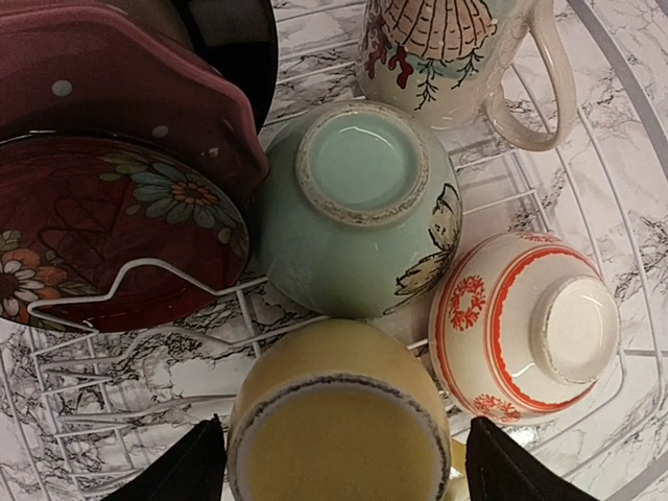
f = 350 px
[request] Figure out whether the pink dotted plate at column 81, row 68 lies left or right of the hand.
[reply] Looks like left.
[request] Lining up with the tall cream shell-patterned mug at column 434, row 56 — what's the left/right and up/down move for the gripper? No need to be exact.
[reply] The move is 4 cm right and 11 cm up.
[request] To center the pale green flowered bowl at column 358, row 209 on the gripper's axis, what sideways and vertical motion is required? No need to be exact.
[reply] 1 cm right and 5 cm up should do it.
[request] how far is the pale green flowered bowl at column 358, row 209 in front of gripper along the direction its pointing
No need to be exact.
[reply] 7 cm more.
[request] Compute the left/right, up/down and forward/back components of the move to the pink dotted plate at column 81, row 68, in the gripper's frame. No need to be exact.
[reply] Measured from the fingertips in the gripper's frame, the pink dotted plate at column 81, row 68 lies 7 cm left, 11 cm up and 2 cm forward.
